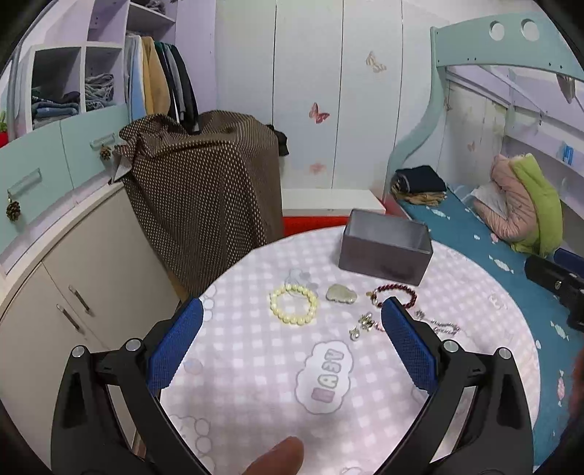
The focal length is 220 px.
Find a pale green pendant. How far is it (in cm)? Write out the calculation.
Pixel: (341, 293)
Endpoints: (327, 291), (357, 296)
Size in the image = √((357 - 327)² + (296 - 291)²) = 30 px
True size ≈ 4.4 cm
Depth = focal length × true size / size in the image = 220 × 4.4 / 30 = 32.3 cm
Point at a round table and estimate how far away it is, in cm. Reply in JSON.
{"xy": [256, 384], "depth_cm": 20.2}
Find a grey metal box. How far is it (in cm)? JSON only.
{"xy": [385, 247], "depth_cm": 30.5}
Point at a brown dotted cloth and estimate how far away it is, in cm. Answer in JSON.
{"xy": [204, 186], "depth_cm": 65.0}
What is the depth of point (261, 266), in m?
0.365
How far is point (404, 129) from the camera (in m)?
1.215
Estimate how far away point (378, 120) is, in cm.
120.0
